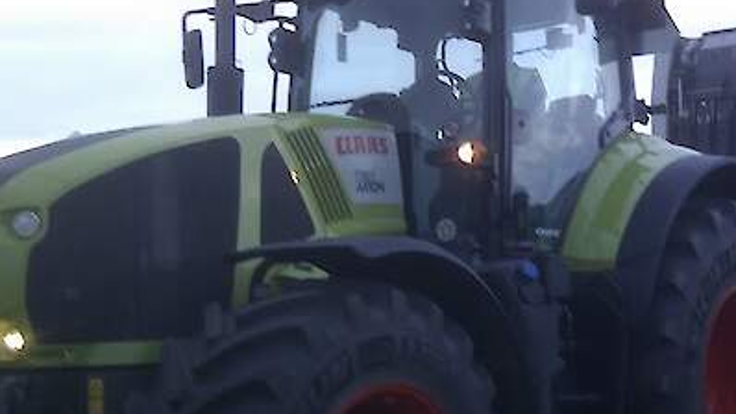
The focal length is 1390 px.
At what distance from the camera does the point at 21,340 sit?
4237 mm

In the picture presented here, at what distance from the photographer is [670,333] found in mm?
5391

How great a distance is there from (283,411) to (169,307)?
800 mm

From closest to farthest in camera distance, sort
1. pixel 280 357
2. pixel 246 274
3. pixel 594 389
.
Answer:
pixel 280 357 < pixel 246 274 < pixel 594 389

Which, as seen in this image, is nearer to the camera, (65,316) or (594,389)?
(65,316)

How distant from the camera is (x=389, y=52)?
5.44 metres

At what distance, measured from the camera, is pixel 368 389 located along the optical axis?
3.99 meters

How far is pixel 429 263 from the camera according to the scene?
175 inches

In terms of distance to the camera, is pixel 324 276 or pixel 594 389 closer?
pixel 324 276

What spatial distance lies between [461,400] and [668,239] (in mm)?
1724

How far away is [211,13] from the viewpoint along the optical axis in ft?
18.3

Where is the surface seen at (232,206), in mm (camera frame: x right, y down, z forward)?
(-427, 0, 4515)

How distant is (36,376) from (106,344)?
8.8 inches

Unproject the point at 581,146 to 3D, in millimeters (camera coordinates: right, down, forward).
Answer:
(894, -255, 5835)

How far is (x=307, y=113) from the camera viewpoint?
5.22 meters

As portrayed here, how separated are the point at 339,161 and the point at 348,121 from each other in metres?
0.22

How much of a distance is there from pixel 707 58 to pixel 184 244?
586 cm

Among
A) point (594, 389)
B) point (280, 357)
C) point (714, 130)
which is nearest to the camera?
point (280, 357)

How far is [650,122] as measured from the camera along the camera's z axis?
6.36 meters

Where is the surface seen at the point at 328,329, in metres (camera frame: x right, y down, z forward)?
(-0.11, 0.34, 3.92)

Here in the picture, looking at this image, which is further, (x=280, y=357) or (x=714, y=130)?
(x=714, y=130)

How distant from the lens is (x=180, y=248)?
4424mm

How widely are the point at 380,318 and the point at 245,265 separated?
621mm
